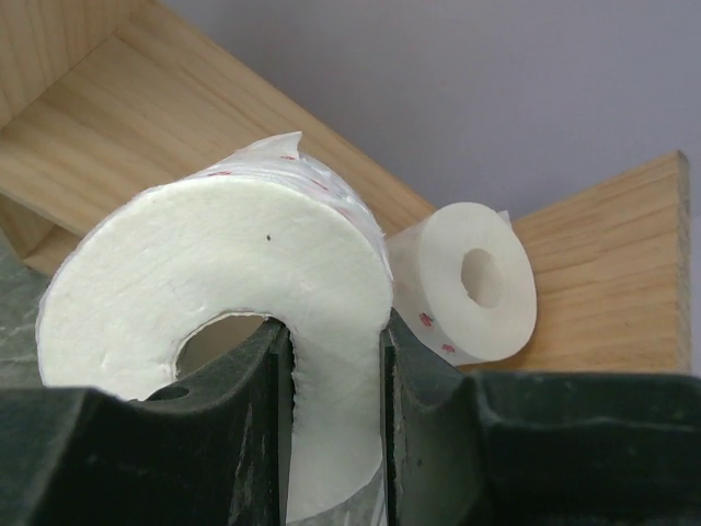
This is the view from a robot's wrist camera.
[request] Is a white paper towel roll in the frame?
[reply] Yes.
